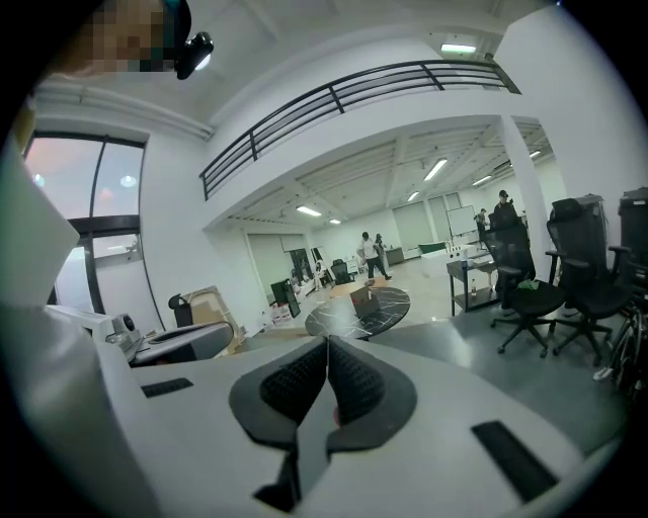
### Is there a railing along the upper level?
Yes, a dark one.

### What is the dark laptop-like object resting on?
The round dark marbled table.

### Judging from the image, how far is the point at (363, 298) from the spot at pixel (243, 194)? Use a full sentence.
From the point at (363, 298) to the spot at pixel (243, 194) it is 2.44 metres.

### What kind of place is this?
Office

